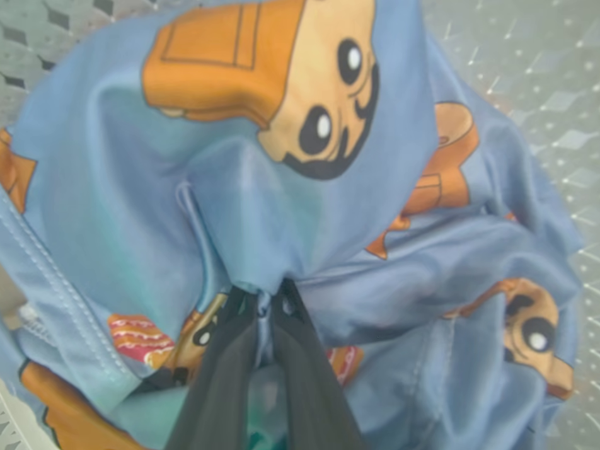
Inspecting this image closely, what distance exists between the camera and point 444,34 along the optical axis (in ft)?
0.54

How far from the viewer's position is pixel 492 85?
0.615 ft

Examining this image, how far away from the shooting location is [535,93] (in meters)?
0.20

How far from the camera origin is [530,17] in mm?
181

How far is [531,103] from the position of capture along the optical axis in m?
0.20
